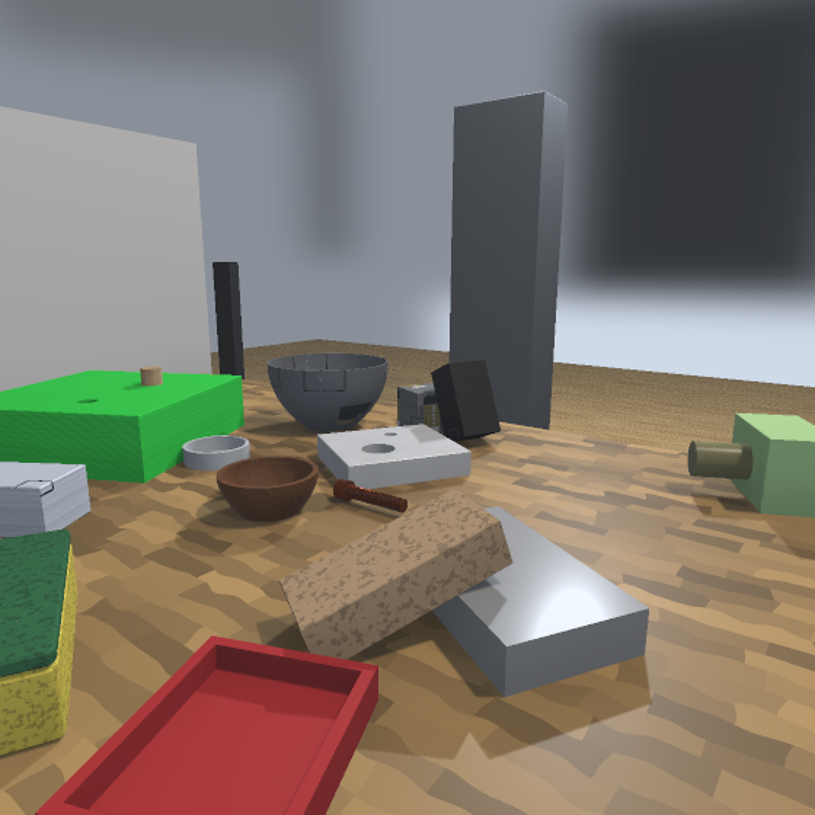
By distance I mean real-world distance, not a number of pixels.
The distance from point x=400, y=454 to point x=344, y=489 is 0.067 m.
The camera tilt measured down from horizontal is 13°.
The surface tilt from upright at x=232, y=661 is 1°.
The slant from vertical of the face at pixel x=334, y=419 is 41°.
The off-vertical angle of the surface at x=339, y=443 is 89°.
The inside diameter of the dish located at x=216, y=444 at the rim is 0.050 m.
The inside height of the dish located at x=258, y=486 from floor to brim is 0.022 m.
